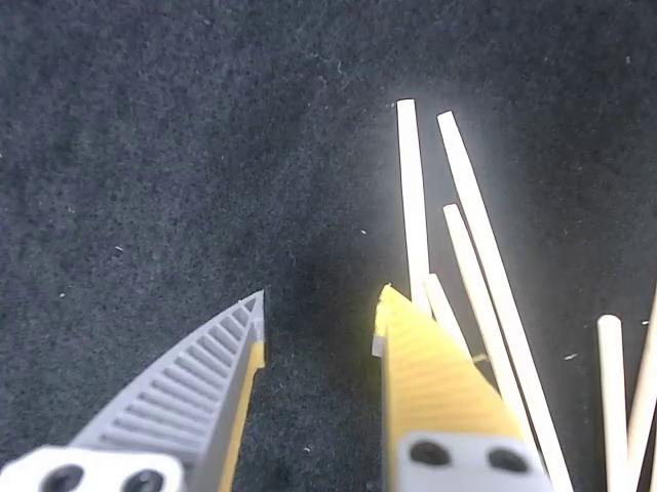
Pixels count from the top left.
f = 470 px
Prompt: Can you estimate how far the point at (115, 406) is from the point at (426, 132)?
A. 0.050 m
B. 0.071 m
C. 0.101 m
Response: C

Prompt: The point at (115, 406) and the point at (208, 66): which one is nearer to the camera?
A. the point at (115, 406)
B. the point at (208, 66)
Response: A

Prompt: How far does the camera sit from the point at (343, 317)?
A. 0.040 m
B. 0.138 m
C. 0.074 m
Response: B

Prompt: How much distance separates the camera from the point at (161, 58)?
A. 0.239 m
B. 0.127 m
Response: B

Prompt: How far is the point at (455, 120) from me, looking through this camera?
A. 0.131 m
B. 0.281 m
C. 0.602 m
D. 0.061 m
Response: A

Prompt: the depth at the point at (395, 85)?
A. 0.130 m
B. 0.069 m
Response: A

